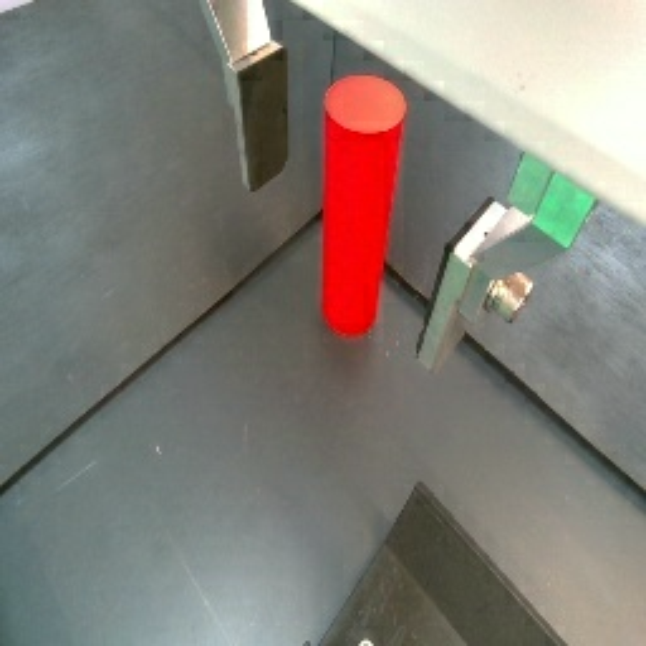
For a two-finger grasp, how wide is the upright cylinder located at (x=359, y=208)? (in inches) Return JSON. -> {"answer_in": 1.8}
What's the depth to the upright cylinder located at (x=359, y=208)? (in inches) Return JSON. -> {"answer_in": 10.2}
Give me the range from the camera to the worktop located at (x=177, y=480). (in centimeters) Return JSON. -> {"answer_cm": 28.6}
